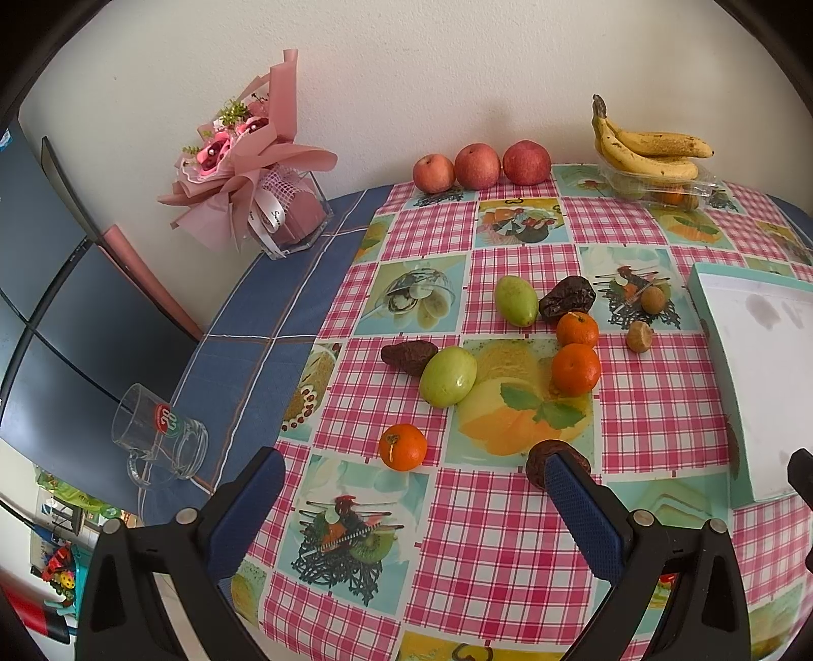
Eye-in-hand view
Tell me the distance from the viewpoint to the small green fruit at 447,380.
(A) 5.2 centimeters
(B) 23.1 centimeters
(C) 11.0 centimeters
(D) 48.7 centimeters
(B)
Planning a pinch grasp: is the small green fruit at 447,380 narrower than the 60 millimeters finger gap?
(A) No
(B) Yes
(B)
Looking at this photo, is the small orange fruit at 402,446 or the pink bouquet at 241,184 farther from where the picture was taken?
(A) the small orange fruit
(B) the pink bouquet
(B)
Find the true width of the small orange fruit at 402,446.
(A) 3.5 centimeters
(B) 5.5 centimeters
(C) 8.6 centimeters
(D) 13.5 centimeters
(A)
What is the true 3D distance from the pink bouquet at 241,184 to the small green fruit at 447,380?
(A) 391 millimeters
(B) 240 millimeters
(A)
